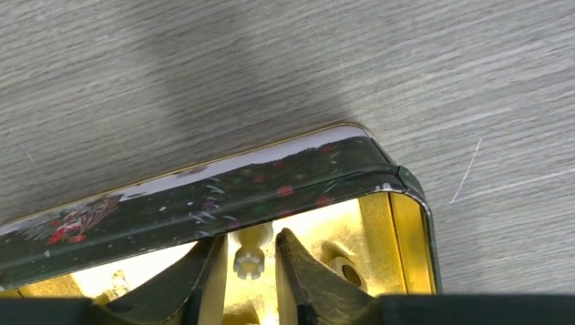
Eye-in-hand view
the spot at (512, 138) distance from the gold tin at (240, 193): 10.8 cm
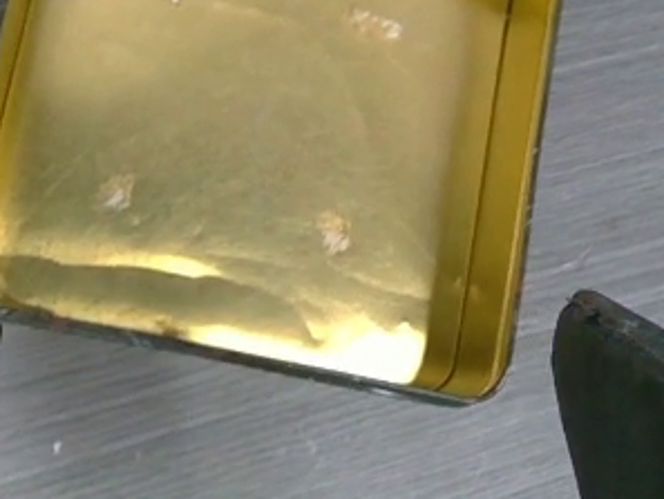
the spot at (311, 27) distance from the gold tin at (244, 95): 3.5 cm
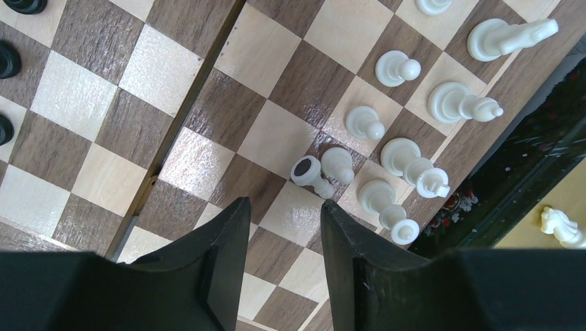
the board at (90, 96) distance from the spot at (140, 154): 3.3 cm
